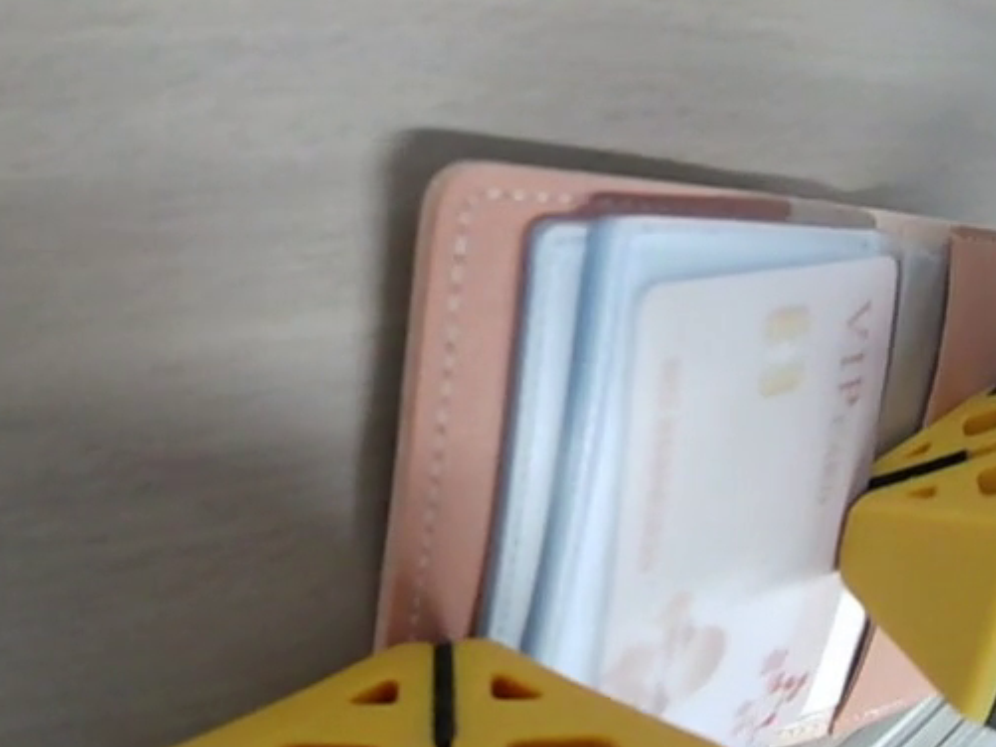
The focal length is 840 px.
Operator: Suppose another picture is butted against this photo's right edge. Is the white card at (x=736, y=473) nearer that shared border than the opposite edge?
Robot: Yes
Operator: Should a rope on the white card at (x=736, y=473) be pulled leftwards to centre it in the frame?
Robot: Yes
